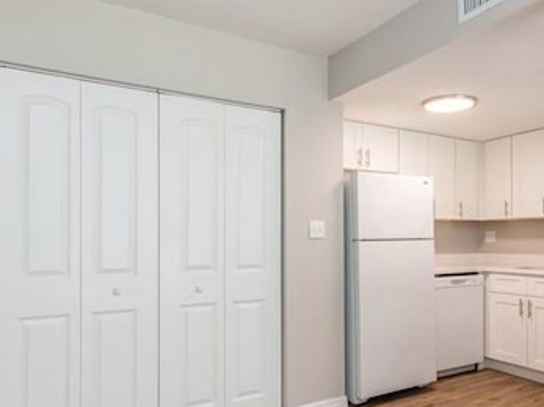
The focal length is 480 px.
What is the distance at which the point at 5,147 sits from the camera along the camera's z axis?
2628mm

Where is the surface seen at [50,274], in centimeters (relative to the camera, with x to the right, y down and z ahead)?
(-111, 38, 266)

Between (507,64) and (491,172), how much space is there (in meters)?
2.26

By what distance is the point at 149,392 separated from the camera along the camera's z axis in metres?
2.82

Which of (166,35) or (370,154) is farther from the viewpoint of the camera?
(370,154)

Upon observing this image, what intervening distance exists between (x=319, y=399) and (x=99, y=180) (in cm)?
199

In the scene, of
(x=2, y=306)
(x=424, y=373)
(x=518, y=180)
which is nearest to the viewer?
(x=2, y=306)

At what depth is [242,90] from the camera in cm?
320

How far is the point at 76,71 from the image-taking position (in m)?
2.79

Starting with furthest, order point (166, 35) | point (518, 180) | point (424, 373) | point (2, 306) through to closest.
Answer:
point (518, 180), point (424, 373), point (166, 35), point (2, 306)

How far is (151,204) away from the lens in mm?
2907

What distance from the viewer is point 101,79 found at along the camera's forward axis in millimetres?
2852

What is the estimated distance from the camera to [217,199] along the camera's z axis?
309 centimetres

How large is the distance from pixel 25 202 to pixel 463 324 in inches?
134

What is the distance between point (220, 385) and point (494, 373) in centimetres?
257

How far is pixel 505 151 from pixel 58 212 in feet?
12.9

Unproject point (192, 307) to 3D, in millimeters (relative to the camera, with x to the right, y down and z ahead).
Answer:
(-467, 639, 2977)

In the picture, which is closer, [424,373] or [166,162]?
[166,162]

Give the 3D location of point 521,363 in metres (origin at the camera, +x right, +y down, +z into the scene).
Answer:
(2.14, 1.38, 3.77)

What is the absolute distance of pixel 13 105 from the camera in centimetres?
267

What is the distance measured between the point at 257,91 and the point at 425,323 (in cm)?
217

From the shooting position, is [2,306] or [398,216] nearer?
[2,306]

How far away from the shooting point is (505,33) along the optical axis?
2306 mm
